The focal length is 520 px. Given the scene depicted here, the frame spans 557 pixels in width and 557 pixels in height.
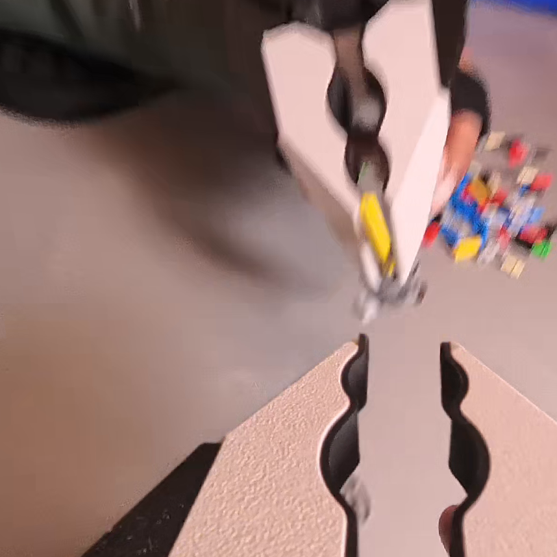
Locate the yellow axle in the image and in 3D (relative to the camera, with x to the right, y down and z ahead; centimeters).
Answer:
(374, 229), at (3.3, -1.5, 17.5)

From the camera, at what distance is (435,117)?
189 millimetres

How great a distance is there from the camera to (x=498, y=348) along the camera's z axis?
26.0cm

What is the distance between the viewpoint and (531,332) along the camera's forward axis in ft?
0.878

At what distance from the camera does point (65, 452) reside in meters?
0.225

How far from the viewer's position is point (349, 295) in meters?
0.284
